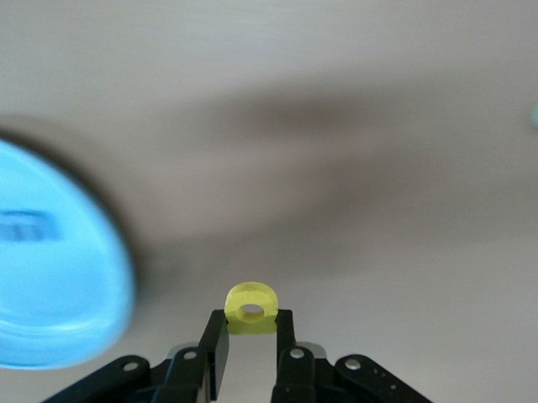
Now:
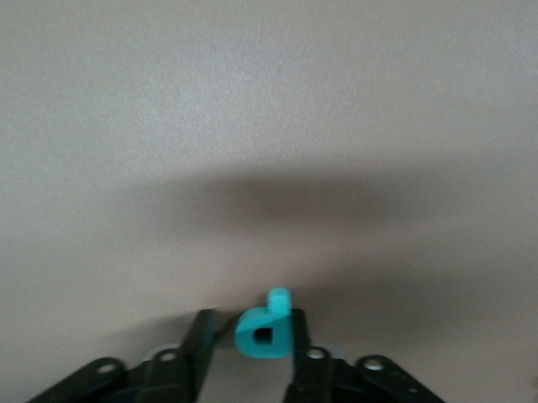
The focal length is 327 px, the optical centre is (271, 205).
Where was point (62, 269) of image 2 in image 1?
[407, 51]
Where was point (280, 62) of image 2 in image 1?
out of view
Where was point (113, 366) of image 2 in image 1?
on the gripper
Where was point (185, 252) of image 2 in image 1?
[515, 33]
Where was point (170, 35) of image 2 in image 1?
out of view
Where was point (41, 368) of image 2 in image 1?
[371, 139]
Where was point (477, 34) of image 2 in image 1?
out of view
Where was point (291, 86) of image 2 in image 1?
out of view
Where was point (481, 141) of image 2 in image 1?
out of view
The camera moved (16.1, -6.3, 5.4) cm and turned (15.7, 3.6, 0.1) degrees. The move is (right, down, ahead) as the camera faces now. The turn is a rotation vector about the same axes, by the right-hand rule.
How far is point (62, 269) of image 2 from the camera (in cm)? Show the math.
In image 1: (407, 51)
Lens distortion: small
Corrected for the turn = (407, 51) rotated by (-15.7, -3.6, -0.1) degrees = (373, 152)
Parallax in x = 373 − 62 = 311 px
Pixels from centre = 373 − 271 = 102 px
Depth = (focal length × move right − pixels from centre × move ahead) / parallax = (327 × 16.1 − 102 × 5.4) / 311 = (5264.7 − 550.8) / 311 = 4713.9 / 311 = 15.2 cm
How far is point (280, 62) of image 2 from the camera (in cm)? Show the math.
In image 1: out of view, so can't triangulate
Depth by eye ≈ 13.9 cm
